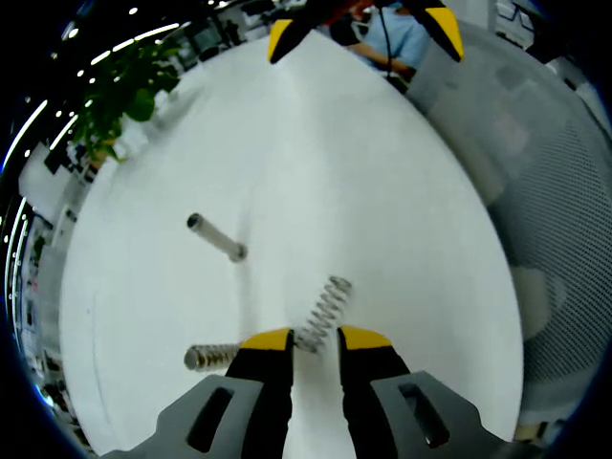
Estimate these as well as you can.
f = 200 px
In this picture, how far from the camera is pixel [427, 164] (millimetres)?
158 millimeters
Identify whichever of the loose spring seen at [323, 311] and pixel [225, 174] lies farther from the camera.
pixel [225, 174]
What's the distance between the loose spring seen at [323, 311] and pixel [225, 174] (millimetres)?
176 millimeters
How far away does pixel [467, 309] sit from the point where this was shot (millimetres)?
103 millimeters
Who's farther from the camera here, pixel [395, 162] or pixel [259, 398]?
pixel [395, 162]
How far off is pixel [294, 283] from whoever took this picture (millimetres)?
138 millimeters
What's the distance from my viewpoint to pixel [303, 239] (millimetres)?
151 millimeters
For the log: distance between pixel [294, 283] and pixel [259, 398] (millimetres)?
92 millimeters
